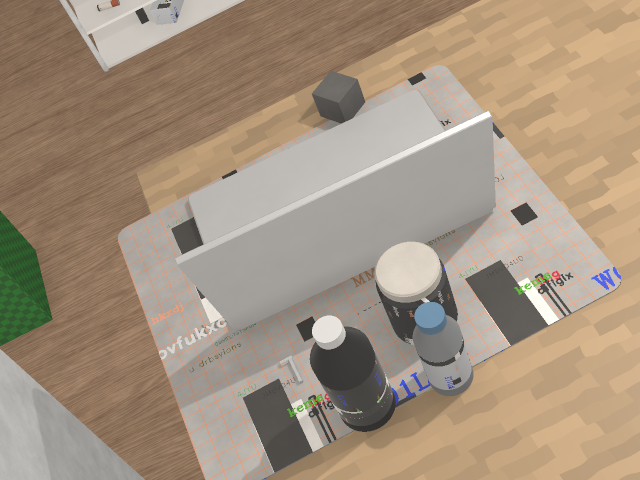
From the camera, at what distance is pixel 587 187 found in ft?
3.649

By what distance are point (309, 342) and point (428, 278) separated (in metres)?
0.192

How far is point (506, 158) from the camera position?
1.168 metres

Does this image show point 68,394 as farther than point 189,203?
Yes

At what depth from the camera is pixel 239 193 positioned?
1241 mm

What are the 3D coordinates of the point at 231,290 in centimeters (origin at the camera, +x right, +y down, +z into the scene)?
(-9.7, 5.5, 102.6)

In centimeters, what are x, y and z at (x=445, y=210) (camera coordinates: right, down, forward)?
(14.3, -3.4, 107.1)

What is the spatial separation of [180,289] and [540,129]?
498 mm

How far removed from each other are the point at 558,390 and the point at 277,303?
1.100 ft

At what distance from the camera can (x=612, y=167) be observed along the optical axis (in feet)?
3.671

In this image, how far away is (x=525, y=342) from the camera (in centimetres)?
101.7

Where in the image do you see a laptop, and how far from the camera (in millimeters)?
[339,212], 972 millimeters

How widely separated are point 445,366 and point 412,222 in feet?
0.617

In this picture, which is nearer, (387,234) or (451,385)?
(451,385)

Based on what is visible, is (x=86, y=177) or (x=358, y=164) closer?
(x=358, y=164)

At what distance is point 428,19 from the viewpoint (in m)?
2.759

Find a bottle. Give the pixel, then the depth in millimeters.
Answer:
(442, 350), 929 millimeters

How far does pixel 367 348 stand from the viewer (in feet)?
3.030

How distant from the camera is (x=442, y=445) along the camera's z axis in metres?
0.975
